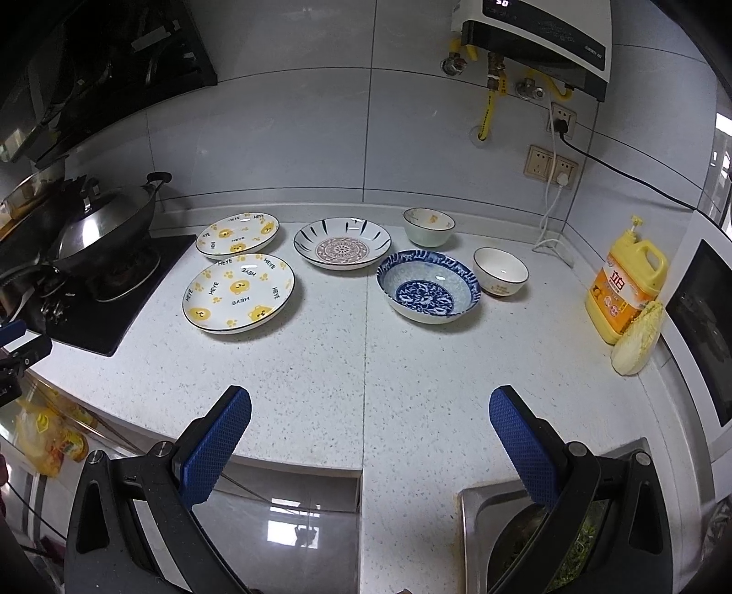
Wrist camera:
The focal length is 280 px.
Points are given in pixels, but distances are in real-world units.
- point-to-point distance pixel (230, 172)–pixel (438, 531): 85cm
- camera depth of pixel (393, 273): 50cm
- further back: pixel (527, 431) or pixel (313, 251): Pixel (313, 251)
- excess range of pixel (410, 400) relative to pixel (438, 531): 13cm
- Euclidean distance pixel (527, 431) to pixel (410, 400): 28cm
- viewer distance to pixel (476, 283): 46cm
